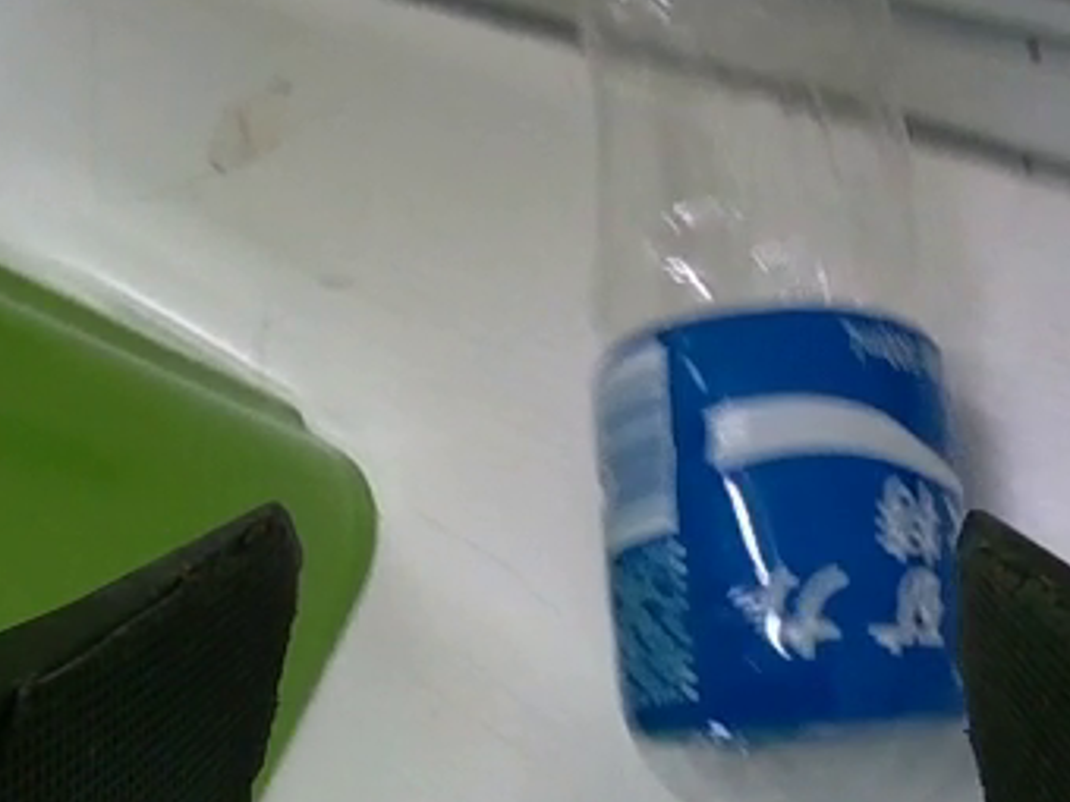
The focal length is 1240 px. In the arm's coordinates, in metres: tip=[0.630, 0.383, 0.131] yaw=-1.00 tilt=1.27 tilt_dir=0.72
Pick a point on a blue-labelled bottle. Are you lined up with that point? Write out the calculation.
Blue-labelled bottle: pixel (782, 492)
Spot straight below the gripper: (768, 609)
Error right in the image ≈ 0.002 m
Error up in the image ≈ 0.019 m
Image right, in the arm's axes = (cos(yaw), sin(yaw)) = (cos(-1.00), sin(-1.00)) = (0.540, -0.841)
Image up, in the arm's axes = (-sin(yaw), cos(yaw)) = (0.841, 0.540)
Move = error right × image right + error up × image up = 0.002 × (0.540, -0.841) + 0.019 × (0.841, 0.540) = (0.017, 0.009) m
Target = tip + move = (0.630, 0.383) + (0.017, 0.009) = (0.647, 0.392) m
Length of the move = √(0.017² + 0.009²) = 0.019 m
Lined up (within 0.02 m)? 0.019 < 0.02, so yes
